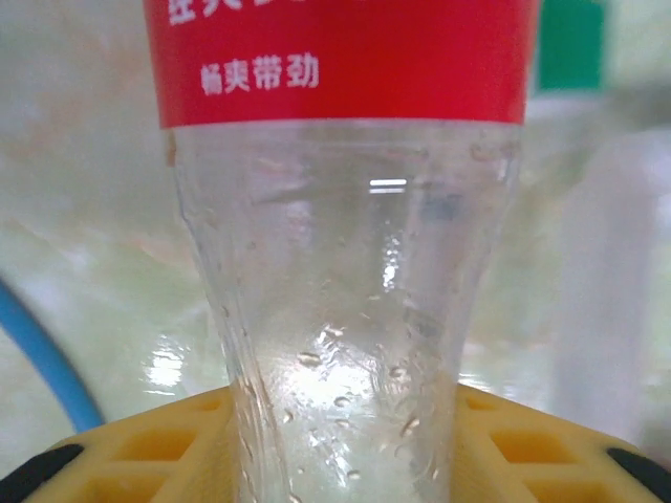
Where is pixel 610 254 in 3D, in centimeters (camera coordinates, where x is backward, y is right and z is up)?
(-17.6, 11.9, -0.1)

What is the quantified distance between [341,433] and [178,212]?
0.365 ft

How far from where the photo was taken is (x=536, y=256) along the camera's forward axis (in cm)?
17.2

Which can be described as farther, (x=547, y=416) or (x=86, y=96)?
(x=86, y=96)

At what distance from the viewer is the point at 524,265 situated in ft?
0.57

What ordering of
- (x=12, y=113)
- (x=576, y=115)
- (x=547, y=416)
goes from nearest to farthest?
(x=547, y=416)
(x=12, y=113)
(x=576, y=115)

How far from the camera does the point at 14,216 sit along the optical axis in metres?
0.15

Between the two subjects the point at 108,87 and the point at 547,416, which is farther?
the point at 108,87

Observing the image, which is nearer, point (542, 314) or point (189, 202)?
point (189, 202)

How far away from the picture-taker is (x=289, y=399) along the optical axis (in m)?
0.07

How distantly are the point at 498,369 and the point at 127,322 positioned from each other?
0.506 feet

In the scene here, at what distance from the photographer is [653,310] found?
0.18 metres

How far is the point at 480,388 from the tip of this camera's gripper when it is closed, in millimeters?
109

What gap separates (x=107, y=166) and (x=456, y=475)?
0.477 feet

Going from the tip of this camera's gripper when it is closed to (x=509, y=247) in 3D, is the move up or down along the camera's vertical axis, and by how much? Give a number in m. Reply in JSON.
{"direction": "up", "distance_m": 0.031}

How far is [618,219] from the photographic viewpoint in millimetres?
174

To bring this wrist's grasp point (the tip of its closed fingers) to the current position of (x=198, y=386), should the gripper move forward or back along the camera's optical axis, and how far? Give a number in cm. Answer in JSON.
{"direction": "forward", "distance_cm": 6.9}

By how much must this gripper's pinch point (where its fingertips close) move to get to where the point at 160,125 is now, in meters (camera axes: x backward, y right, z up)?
(-0.035, -0.057, 0.070)

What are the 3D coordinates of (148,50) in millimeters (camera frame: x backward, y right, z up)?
(-141, -65, 69)

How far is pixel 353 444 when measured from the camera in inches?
2.74

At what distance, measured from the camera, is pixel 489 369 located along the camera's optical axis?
17.8cm

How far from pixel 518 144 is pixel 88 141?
158 millimetres

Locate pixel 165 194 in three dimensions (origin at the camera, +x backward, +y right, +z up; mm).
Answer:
(-151, -63, 21)

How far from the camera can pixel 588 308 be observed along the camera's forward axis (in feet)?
0.59

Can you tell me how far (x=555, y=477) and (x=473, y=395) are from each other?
2.6 centimetres

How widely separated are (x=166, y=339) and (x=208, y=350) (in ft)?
0.05

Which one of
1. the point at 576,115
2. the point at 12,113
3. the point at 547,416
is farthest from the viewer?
the point at 576,115
